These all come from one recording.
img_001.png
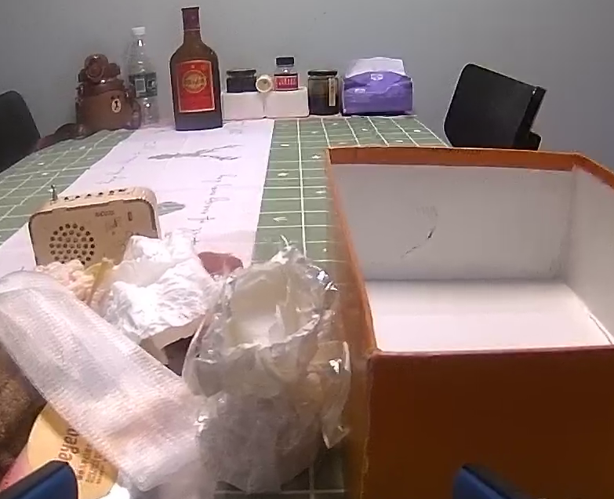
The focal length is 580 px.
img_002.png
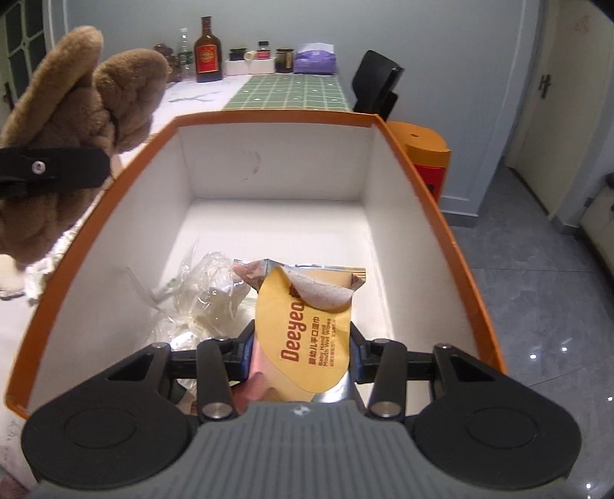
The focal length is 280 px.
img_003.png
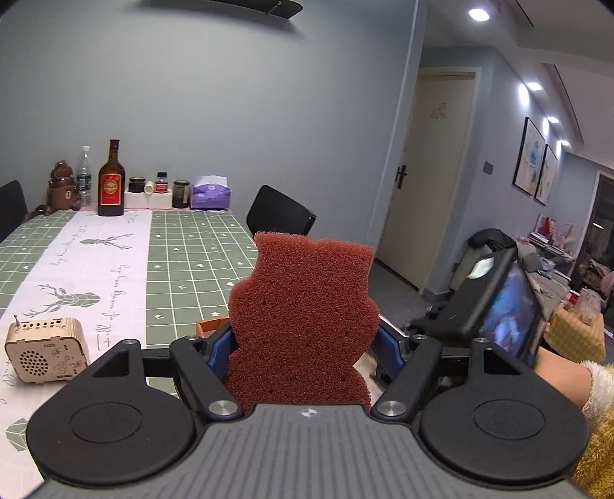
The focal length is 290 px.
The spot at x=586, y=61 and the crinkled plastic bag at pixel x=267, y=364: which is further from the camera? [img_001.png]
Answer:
the spot at x=586, y=61
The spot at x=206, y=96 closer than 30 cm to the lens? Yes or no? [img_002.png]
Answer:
no
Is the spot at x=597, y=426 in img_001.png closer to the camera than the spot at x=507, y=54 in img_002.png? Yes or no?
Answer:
yes
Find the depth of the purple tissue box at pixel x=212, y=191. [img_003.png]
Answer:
102.6 cm
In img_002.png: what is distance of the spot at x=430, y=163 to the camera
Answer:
89.9 cm
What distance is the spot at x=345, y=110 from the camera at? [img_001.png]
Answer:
125.2 cm
